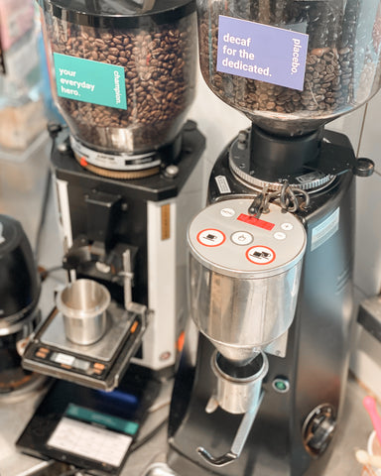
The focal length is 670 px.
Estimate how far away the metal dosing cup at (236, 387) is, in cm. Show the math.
Opposite edges: (222, 356), (223, 410)
Actual size ≈ 5.9 cm
Size in pixels = √((223 − 222)² + (410 − 356)²) = 54 px
Depth = focal length × actual size / size in pixels = 670 × 5.9 / 54 = 73.2 cm
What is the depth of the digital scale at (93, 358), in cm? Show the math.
Opposite edges: (38, 328), (134, 355)
Actual size ≈ 13.1 cm
Size in pixels = √((134 − 38)² + (355 − 328)²) = 100 px
Depth = focal length × actual size / size in pixels = 670 × 13.1 / 100 = 87.8 cm
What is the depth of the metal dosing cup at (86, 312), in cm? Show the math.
Opposite edges: (83, 278), (83, 345)
Actual size ≈ 8.9 cm
Size in pixels = 345 − 278 = 67 px
Depth = focal length × actual size / size in pixels = 670 × 8.9 / 67 = 89.0 cm
